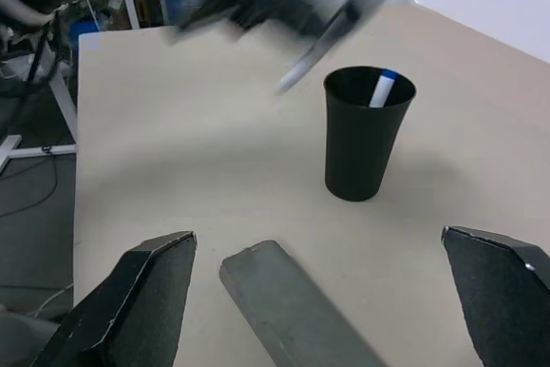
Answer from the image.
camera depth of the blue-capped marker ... 33.0 cm.
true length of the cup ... 12.3 cm.
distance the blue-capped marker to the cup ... 5.1 cm.
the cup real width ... 6.6 cm.
